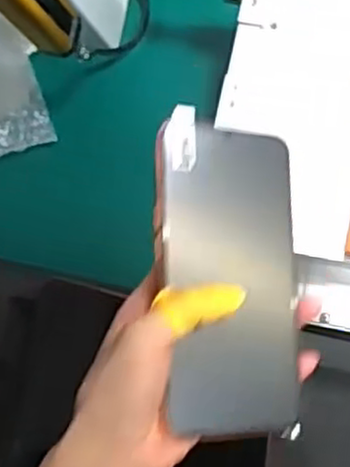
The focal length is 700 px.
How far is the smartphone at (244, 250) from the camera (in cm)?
36.9
